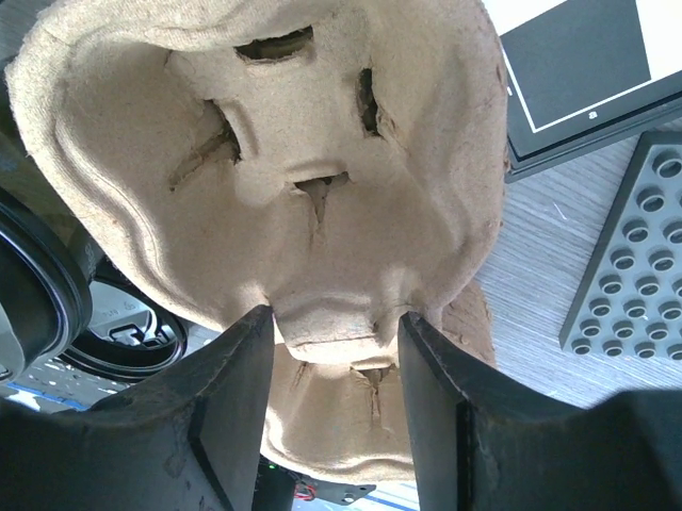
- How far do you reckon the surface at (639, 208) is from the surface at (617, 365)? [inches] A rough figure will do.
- 5 in
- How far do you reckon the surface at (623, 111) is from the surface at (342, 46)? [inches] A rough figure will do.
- 4 in
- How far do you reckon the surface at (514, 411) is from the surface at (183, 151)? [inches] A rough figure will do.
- 4 in
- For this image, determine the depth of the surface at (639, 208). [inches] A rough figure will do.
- 7 in
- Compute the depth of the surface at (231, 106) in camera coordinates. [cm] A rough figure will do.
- 14 cm
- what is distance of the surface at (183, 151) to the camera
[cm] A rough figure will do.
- 13 cm
